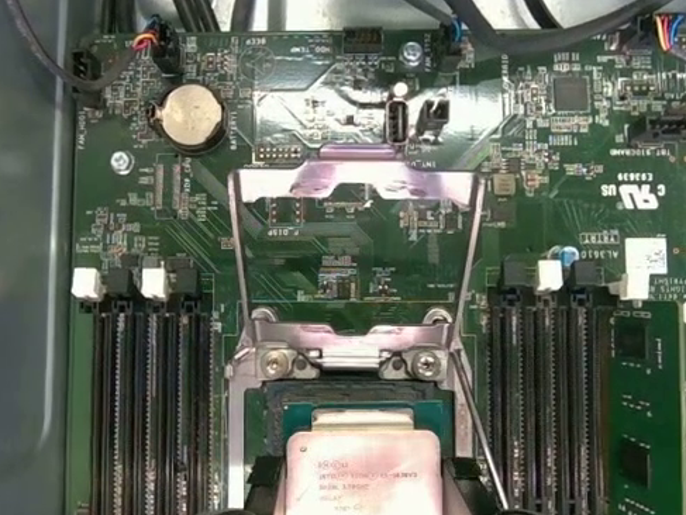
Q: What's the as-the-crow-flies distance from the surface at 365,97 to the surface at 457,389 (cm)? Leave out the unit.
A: 9.7
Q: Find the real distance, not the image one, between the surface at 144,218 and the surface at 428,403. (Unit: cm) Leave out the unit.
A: 10.6
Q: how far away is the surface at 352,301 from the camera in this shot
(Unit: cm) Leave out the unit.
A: 17.8
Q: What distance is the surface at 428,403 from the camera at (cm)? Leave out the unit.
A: 16.2
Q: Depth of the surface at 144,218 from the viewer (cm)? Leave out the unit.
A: 18.0
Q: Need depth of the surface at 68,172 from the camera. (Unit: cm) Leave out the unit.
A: 18.0
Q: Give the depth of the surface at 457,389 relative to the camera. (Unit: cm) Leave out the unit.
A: 17.3
